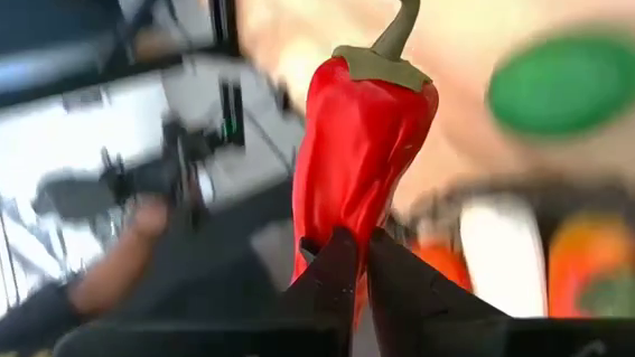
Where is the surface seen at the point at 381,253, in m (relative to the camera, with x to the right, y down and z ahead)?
(0.016, 0.018, 0.088)

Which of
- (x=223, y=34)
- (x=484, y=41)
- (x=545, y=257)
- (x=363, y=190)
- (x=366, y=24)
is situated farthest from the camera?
(x=223, y=34)

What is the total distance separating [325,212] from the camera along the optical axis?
0.339 feet

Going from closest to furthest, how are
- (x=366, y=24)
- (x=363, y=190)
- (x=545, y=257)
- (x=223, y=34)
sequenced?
(x=363, y=190), (x=545, y=257), (x=366, y=24), (x=223, y=34)

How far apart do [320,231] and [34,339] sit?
624 millimetres

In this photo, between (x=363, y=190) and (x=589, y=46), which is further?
(x=589, y=46)

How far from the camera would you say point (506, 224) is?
0.755 feet

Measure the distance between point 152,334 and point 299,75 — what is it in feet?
1.741

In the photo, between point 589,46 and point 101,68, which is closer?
point 589,46

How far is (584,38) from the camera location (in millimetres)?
199

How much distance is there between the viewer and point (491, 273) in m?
0.239

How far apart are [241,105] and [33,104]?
1.163 ft

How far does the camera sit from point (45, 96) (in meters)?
0.542

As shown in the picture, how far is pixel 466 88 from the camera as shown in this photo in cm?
31.0

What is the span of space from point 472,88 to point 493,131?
40 mm

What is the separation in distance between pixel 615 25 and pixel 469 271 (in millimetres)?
179

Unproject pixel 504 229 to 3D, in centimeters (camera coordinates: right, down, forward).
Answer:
(12.1, 3.3, 23.0)

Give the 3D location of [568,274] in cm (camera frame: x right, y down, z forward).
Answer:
(15.4, 5.9, 21.6)

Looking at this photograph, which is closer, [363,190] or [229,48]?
[363,190]

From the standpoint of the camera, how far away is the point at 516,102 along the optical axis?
0.221 m

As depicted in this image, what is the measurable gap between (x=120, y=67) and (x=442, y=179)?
52.5 centimetres

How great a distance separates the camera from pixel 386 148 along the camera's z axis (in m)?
0.094

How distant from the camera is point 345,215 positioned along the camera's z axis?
0.098 m
